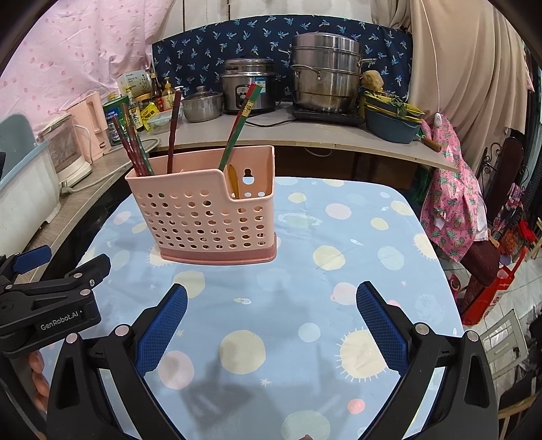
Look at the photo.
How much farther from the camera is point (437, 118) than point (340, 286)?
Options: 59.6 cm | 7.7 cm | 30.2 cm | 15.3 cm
30.2 cm
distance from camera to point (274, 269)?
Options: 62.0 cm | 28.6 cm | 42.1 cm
28.6 cm
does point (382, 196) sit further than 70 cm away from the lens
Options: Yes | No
No
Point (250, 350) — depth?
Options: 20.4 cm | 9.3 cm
20.4 cm
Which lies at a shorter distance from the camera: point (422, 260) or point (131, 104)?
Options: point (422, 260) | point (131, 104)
point (422, 260)
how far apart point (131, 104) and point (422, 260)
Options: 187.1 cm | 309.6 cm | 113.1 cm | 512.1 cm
113.1 cm
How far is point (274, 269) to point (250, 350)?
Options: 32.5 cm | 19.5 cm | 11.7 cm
11.7 cm
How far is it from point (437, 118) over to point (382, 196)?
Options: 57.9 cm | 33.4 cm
57.9 cm
